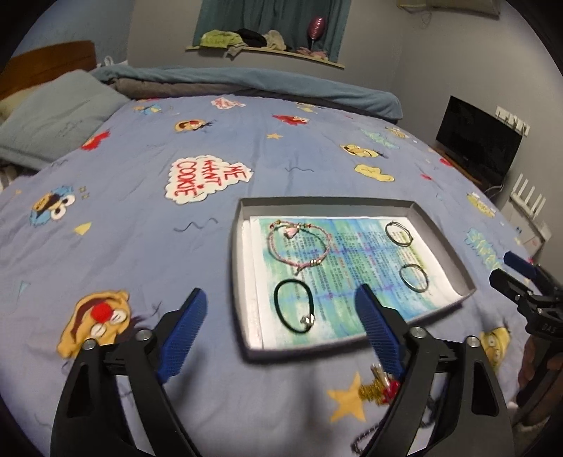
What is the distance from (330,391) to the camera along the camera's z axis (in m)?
0.146

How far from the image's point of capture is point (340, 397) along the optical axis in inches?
5.64

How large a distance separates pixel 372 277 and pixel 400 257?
0.068 meters

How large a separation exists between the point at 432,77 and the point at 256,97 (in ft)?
5.986

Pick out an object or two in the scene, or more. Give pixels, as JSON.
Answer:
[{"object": "black hair tie", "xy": [293, 309]}, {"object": "pink bracelet", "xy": [299, 246]}]

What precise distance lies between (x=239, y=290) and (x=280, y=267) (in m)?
0.065

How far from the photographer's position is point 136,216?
25.6cm

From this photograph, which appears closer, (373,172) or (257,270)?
(257,270)

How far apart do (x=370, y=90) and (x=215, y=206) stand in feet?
4.208

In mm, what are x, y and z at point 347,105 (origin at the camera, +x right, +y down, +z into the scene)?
(363, -701, 1011)

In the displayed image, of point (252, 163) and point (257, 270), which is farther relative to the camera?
point (252, 163)

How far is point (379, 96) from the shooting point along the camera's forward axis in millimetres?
1011

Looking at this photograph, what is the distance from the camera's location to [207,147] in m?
0.438

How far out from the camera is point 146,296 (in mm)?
185

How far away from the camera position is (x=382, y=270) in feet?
0.829

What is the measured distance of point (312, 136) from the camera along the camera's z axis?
58.5 centimetres

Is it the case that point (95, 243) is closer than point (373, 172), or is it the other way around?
point (95, 243)

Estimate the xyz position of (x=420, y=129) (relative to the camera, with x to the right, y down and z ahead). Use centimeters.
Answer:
(136.1, -101.2, 162.6)
